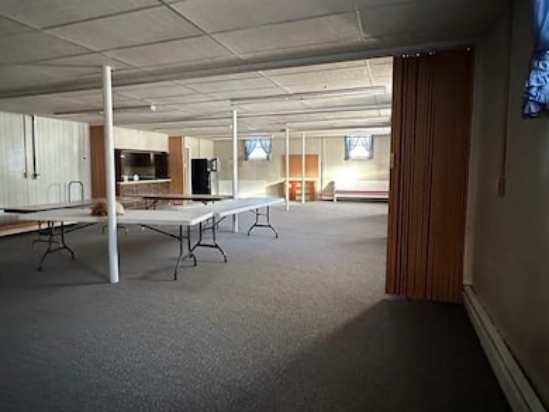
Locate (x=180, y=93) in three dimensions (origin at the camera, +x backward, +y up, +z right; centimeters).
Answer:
(-556, 183, -152)

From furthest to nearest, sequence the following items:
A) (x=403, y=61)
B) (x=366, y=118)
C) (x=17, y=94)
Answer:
(x=366, y=118) > (x=17, y=94) > (x=403, y=61)

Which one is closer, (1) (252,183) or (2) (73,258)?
(2) (73,258)

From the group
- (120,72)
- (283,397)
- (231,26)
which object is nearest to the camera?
(283,397)

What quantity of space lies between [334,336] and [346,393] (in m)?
0.69

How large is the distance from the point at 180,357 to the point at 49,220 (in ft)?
9.74

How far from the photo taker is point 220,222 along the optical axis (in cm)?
821

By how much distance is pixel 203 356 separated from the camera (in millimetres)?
2414

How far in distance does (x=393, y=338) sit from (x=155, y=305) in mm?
2073

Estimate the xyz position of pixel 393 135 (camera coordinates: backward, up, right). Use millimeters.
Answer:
(-3478, 696, 1147)

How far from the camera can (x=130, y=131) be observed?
32.0ft

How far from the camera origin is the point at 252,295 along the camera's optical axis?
11.8ft

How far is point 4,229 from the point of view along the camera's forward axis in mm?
6465

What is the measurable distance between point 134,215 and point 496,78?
160 inches

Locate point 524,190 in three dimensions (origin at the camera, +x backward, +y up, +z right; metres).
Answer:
(-2.15, 0.10, 1.46)

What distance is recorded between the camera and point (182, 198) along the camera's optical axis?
24.0ft

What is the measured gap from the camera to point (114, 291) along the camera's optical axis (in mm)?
3644

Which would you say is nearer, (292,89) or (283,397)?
(283,397)

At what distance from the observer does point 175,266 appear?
462 cm

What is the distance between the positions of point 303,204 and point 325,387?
9.78 meters

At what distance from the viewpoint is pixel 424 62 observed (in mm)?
3352

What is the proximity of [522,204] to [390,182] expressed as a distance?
1.49m
